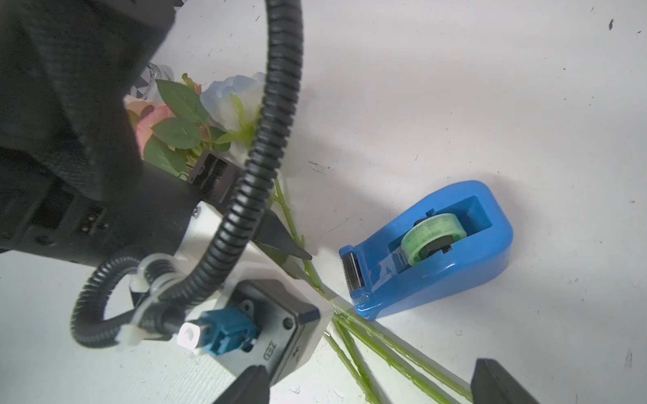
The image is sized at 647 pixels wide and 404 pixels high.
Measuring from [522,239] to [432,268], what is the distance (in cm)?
8.4

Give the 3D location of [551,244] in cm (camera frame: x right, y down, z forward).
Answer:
(16.4, 2.9, 18.6)

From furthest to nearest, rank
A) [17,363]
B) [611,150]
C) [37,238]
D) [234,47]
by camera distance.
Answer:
[234,47] → [17,363] → [611,150] → [37,238]

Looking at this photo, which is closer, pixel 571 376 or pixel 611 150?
pixel 571 376

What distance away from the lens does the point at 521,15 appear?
29.2cm

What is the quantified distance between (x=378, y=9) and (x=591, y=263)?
36.1 cm

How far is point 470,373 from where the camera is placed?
169mm

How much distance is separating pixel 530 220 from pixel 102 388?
400 millimetres

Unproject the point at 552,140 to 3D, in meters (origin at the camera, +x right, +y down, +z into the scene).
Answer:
(0.191, -0.047, 0.220)

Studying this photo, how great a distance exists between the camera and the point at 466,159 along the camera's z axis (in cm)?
23.7

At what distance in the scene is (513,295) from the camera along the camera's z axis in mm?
180

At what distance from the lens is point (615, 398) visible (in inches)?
5.55

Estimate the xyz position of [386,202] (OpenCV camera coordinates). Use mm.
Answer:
(58, 1, 243)

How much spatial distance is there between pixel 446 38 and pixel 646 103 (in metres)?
0.187

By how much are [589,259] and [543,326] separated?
5.5 cm

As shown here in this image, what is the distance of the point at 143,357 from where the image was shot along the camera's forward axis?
0.260 m

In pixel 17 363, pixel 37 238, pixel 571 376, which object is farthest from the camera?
pixel 17 363

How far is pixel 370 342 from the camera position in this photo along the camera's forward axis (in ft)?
0.646

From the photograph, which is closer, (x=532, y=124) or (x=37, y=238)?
(x=37, y=238)

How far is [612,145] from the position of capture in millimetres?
202

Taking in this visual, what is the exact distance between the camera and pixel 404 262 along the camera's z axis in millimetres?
184

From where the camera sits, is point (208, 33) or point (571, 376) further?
point (208, 33)

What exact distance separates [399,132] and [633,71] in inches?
7.83
